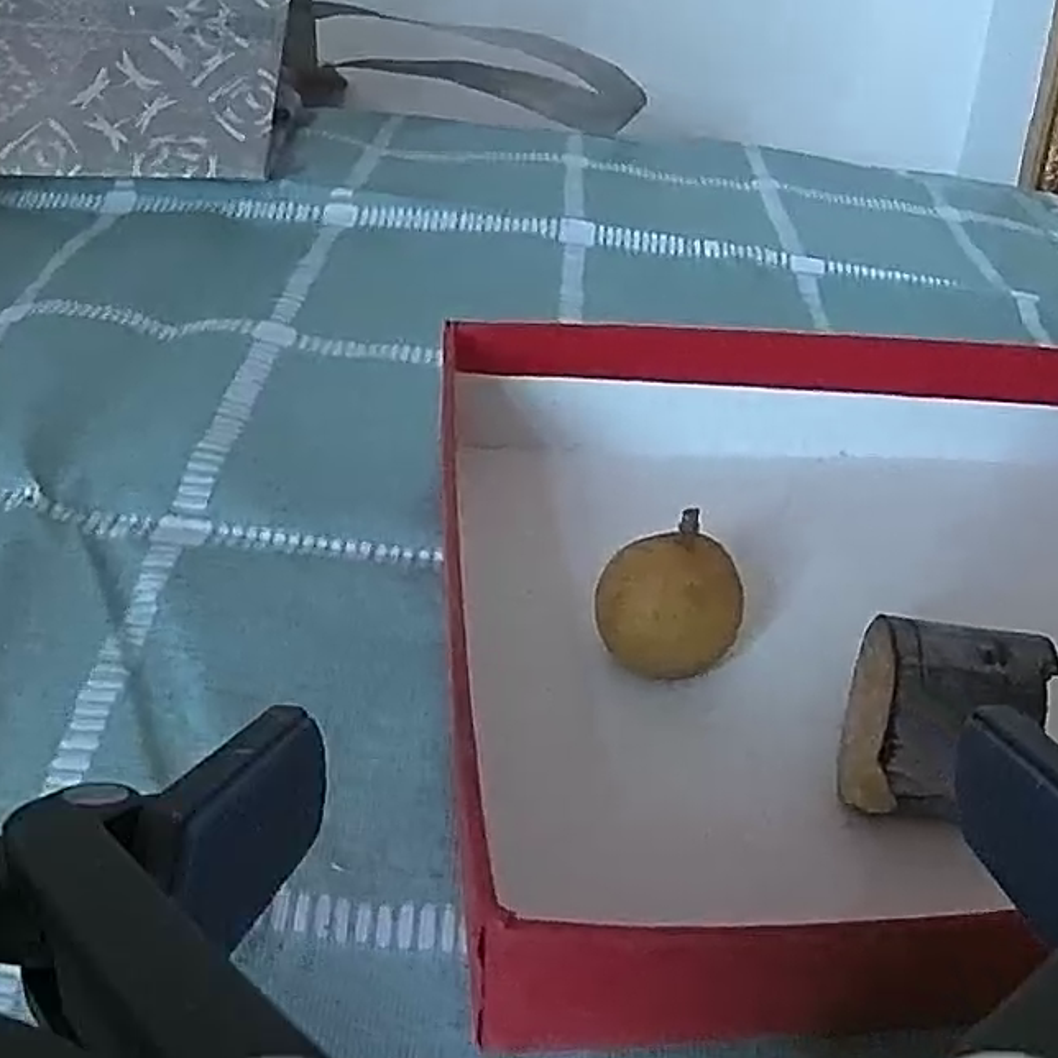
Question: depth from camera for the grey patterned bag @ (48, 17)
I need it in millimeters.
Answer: Depth: 428 millimeters.

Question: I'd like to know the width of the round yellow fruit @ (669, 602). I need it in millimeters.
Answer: The round yellow fruit @ (669, 602): about 30 millimeters.

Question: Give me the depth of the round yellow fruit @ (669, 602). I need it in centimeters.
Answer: I'd estimate 23.9 centimeters.

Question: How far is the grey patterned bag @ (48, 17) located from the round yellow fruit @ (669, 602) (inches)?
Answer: Estimated: 14.3 inches.

